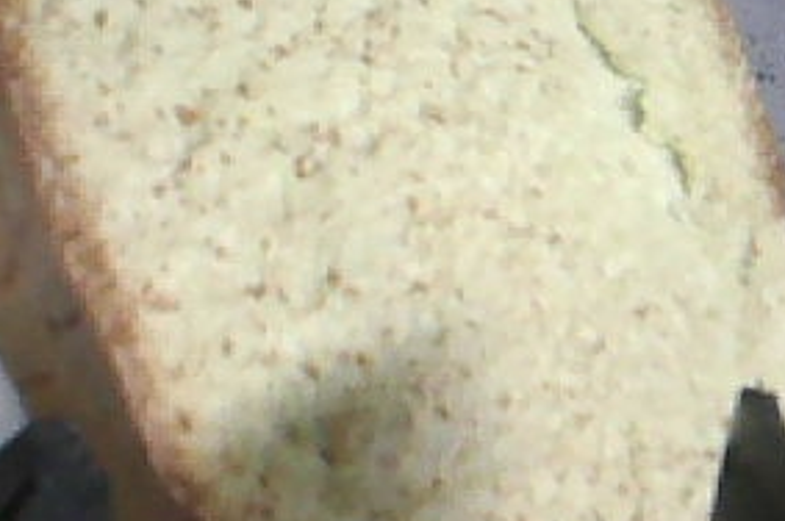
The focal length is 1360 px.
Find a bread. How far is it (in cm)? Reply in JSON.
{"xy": [370, 184], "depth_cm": 16.5}
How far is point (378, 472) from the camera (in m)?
0.157
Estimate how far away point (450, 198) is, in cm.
17.1
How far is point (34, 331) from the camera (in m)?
0.176
